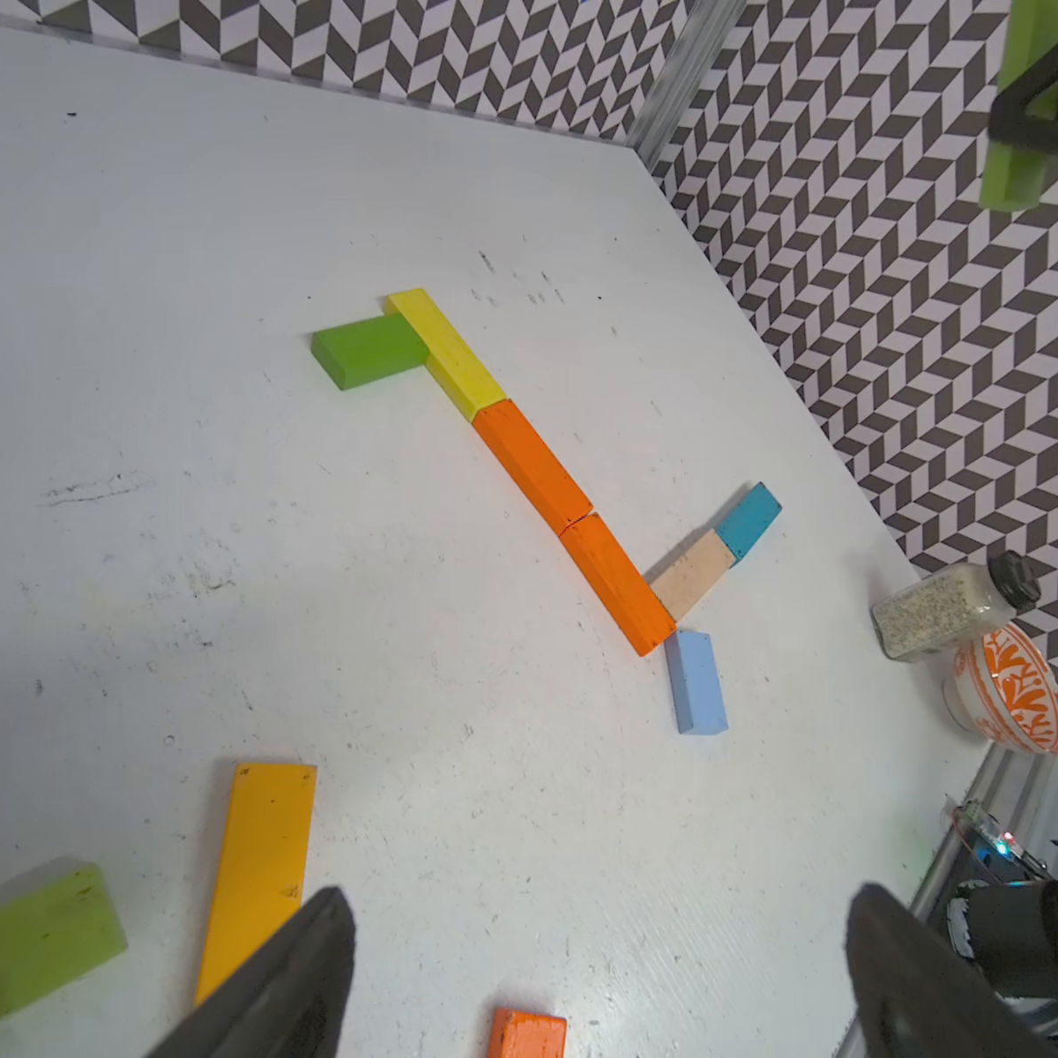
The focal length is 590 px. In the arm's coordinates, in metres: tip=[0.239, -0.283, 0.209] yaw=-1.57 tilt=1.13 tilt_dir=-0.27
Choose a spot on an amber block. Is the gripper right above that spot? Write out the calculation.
Amber block: at (260, 869)
Spot straight below the gripper: (334, 945)
Offset right in the image ≈ -0.034 m
Offset up in the image ≈ 0.021 m
Image right, in the arm's axes = (cos(yaw), sin(yaw)) = (cos(-1.57), sin(-1.57)) = (0.001, -1.000)
Image up, in the arm's axes = (-sin(yaw), cos(yaw)) = (1.000, 0.001)
Move = offset right × image right + offset up × image up = -0.034 × (0.001, -1.000) + 0.021 × (1.000, 0.001) = (0.021, 0.034) m
Target = tip + move = (0.239, -0.283) + (0.021, 0.034) = (0.260, -0.249) m
Length of the move = √(0.021² + 0.034²) = 0.040 m
Lined up (within 0.02 m)? 0.040 ≥ 0.02, so no
